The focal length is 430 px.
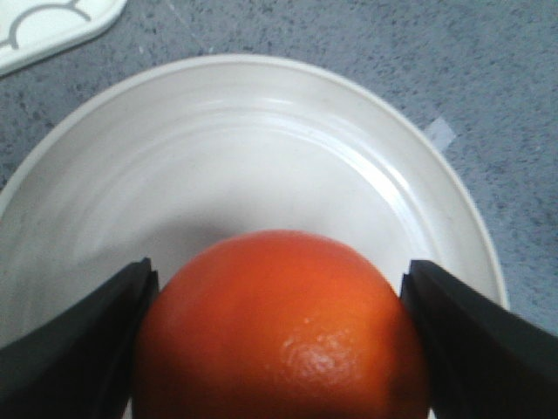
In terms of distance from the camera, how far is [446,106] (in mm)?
244

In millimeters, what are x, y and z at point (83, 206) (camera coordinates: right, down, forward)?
(-70, 6, 153)

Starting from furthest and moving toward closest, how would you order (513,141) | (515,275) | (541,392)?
(513,141), (515,275), (541,392)

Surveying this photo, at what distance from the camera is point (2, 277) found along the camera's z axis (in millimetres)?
131

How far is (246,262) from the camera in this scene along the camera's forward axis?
94 millimetres

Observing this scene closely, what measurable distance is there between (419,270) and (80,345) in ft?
0.24

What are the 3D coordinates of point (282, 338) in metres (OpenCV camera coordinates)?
(0.001, 0.028, 0.081)

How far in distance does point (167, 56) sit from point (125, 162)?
5.7 centimetres

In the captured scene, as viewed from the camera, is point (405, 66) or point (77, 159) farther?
point (405, 66)

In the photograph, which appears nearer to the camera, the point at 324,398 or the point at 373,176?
the point at 324,398

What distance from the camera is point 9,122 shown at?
158 millimetres

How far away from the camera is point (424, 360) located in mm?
96

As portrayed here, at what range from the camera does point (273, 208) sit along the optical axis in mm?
185

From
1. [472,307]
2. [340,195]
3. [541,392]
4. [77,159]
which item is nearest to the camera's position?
[541,392]

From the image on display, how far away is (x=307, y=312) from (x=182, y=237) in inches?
3.77

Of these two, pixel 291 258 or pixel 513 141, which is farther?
pixel 513 141

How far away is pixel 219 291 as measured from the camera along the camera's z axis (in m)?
0.09

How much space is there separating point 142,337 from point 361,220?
12.5cm

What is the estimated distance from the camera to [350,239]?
0.638 ft

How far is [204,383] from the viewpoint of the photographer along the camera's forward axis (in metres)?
0.08

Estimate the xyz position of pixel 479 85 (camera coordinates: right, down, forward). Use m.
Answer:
(0.119, -0.063, 0.258)

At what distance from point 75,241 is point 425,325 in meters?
0.12

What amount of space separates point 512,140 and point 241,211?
17.7 centimetres
